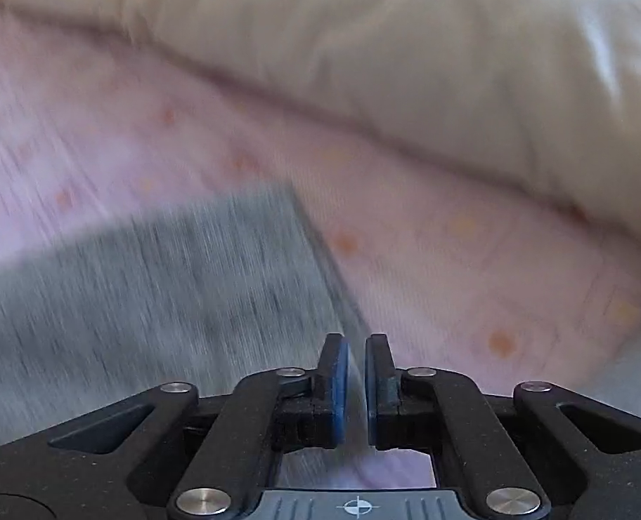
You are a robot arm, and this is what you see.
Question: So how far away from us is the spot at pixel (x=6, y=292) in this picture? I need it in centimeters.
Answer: roughly 22.4 centimeters

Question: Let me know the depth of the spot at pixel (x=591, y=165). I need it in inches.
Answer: roughly 7.4 inches

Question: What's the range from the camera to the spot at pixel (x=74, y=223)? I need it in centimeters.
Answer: roughly 25.9 centimeters

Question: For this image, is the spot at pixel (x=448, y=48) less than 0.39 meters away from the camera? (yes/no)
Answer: yes

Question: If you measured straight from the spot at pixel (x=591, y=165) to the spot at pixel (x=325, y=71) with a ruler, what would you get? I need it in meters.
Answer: roughly 0.139 meters

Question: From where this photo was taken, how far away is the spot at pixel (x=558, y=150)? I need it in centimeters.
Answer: roughly 19.5 centimeters

